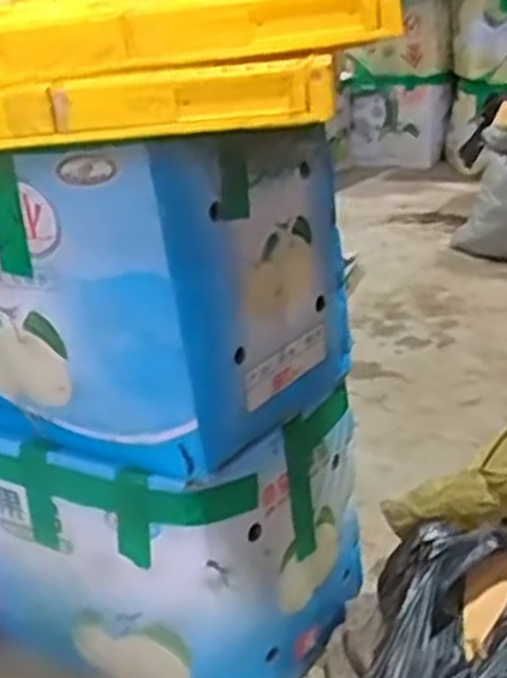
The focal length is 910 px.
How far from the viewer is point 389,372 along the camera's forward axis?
212.7cm

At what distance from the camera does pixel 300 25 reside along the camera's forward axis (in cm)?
68.1

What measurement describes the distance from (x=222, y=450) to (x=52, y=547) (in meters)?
0.270

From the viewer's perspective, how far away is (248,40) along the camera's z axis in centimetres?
67.4

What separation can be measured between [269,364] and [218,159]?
0.749ft

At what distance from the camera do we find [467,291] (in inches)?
99.22

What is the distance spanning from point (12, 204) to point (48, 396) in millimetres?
215

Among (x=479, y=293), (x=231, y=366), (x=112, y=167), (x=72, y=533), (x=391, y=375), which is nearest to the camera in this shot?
(x=112, y=167)

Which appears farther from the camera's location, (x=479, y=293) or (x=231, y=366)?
(x=479, y=293)

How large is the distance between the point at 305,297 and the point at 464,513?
374 mm

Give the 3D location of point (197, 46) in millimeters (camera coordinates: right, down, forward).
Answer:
(-40, -212, 674)

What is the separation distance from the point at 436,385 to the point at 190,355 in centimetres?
120.3

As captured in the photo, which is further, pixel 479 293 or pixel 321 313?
pixel 479 293

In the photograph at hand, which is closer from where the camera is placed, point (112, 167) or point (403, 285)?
point (112, 167)

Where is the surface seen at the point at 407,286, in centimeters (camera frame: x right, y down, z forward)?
(43.0, -14.5, 252.7)

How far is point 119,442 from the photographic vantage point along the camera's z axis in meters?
0.950

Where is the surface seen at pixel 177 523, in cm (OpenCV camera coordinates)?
(-8.1, 19.7, 96.3)

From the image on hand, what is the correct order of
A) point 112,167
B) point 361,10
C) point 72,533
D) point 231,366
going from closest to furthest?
1. point 361,10
2. point 112,167
3. point 231,366
4. point 72,533

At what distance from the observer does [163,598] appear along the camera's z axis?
101.0 centimetres

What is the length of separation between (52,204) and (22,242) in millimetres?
58

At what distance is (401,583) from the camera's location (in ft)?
2.202

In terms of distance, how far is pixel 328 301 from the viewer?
1.056 meters

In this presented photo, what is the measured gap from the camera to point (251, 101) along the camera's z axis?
64.8cm
